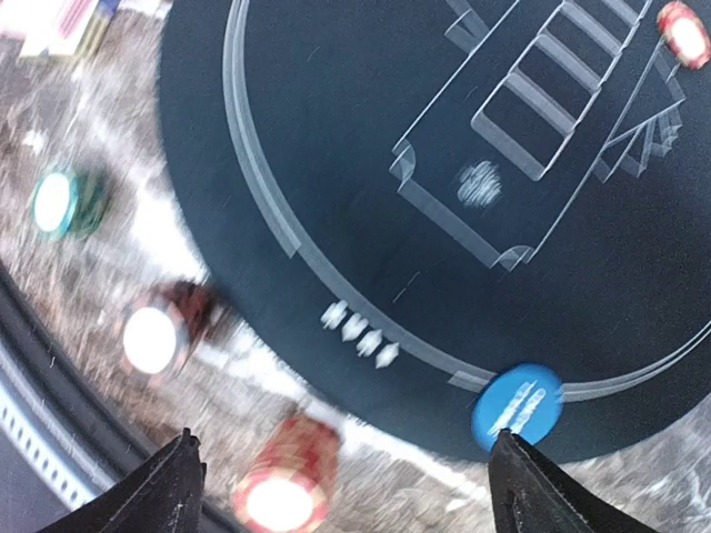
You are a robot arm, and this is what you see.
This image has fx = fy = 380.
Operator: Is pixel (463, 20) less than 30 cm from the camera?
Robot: yep
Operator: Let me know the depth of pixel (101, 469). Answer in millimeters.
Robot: 200
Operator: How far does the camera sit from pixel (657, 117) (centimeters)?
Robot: 16.2
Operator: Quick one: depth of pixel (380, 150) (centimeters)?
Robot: 17.5
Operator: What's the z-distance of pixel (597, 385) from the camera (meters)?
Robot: 0.175
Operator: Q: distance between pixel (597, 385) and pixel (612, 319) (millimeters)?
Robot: 39
